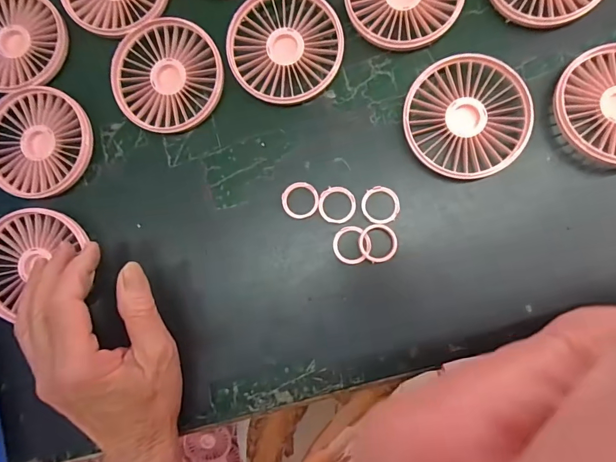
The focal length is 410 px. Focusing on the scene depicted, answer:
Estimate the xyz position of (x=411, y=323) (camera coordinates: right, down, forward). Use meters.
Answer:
(0.075, 0.066, 0.296)

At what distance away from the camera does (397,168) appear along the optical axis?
303 millimetres

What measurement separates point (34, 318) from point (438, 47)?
34.0 centimetres

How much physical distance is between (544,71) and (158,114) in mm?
298

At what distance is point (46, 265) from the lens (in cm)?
28.1

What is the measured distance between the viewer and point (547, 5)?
29.5cm

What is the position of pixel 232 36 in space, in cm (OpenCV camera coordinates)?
(-5.8, -15.1, 31.1)

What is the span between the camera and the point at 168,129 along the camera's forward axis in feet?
1.058

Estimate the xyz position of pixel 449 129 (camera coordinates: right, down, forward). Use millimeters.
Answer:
(104, -75, 294)

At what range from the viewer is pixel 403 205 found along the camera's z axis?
0.299m

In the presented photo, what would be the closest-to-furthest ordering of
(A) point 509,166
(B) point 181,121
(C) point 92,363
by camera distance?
(C) point 92,363 → (A) point 509,166 → (B) point 181,121

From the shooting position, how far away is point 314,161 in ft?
1.027

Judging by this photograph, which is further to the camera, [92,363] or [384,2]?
[384,2]

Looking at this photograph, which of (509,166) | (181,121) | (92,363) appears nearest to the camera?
(92,363)

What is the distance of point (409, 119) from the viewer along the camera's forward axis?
11.67 inches

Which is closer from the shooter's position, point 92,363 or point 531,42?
point 92,363

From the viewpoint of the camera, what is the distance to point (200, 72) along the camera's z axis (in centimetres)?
31.8

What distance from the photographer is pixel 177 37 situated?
0.319m

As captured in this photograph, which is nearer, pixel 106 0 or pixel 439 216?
pixel 439 216

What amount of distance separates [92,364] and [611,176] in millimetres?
366

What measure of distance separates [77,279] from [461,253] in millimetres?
260

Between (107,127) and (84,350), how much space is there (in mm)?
181

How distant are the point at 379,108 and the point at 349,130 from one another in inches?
1.13
